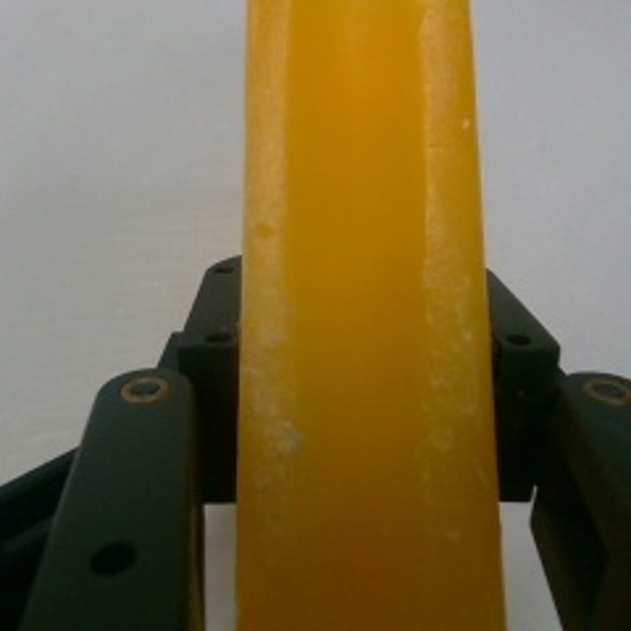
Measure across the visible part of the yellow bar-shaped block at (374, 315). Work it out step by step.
True size ≈ 3.2 cm
Opposite edges: (243, 315), (485, 315)
Apparent size = 485 − 243 = 242 px
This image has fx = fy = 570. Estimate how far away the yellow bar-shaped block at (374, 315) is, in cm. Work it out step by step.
Distance from the camera = focal length × true size / apparent size = 570 × 3.2 / 242 = 7.5 cm
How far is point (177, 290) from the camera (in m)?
0.14
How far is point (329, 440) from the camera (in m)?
0.07
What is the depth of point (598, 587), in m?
0.07
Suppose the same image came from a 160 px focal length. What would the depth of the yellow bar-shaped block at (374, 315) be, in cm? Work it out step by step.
Distance from the camera = focal length × true size / apparent size = 160 × 3.2 / 242 = 2.1 cm
